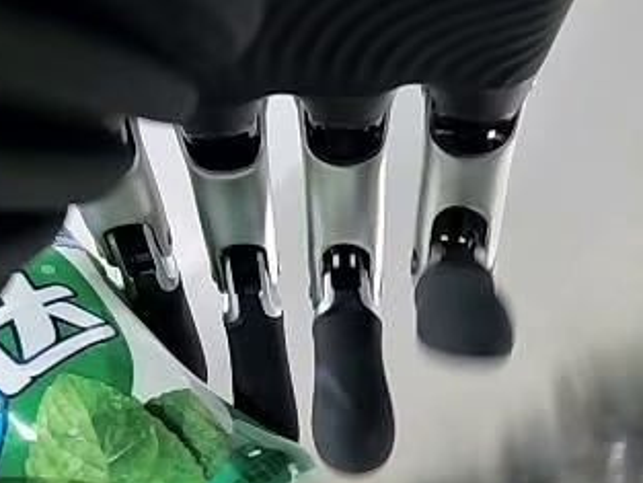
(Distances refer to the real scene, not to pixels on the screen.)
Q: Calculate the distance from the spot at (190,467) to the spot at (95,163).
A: Roughly 0.064m in a straight line.
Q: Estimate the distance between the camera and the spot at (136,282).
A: I'd say 0.148m.
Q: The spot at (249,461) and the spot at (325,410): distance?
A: Best guess: 0.024m.
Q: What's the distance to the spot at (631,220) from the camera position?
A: The spot at (631,220) sits about 0.212m away.
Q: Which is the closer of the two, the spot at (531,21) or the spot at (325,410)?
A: The spot at (531,21) is closer.
